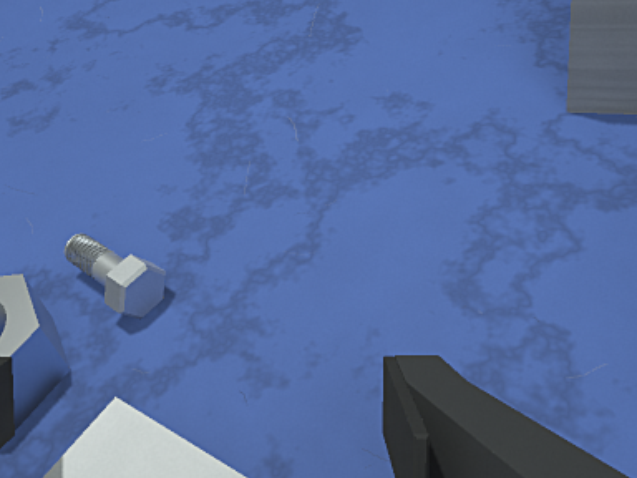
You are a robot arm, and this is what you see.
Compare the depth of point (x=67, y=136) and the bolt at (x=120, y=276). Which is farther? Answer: Point (x=67, y=136)
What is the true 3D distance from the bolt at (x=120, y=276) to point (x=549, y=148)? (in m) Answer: 0.135 metres
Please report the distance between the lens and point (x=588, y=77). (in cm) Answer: 24.2 centimetres
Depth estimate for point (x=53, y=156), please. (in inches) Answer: 11.4 inches
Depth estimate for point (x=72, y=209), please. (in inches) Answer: 10.5 inches
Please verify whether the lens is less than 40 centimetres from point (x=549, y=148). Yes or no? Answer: Yes
